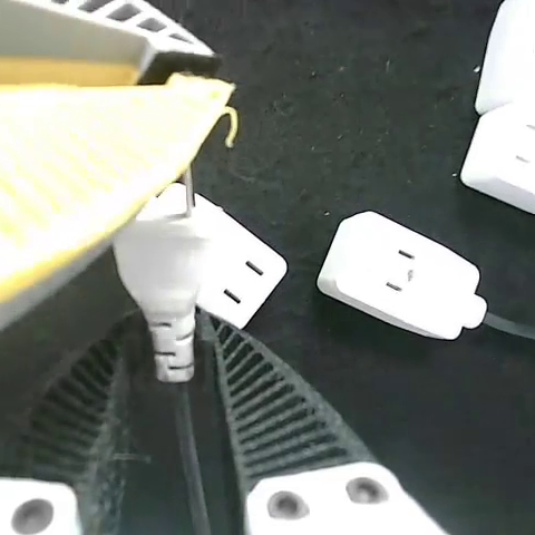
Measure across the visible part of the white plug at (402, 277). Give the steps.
Physical size ≈ 5.8 cm
Endpoints: (331, 244), (484, 315)
Size in the image = √((484 − 331)² + (315 − 244)²) = 169 px
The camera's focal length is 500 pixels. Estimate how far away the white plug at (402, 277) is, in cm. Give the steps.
Distance = focal length × physical size / size in the image = 500 × 5.8 / 169 = 17.2 cm
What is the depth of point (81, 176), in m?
0.060
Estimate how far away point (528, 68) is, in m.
0.182
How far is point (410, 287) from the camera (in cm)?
17.1
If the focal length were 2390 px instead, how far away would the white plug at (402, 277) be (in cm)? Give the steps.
Distance = focal length × physical size / size in the image = 2390 × 5.8 / 169 = 82.0 cm
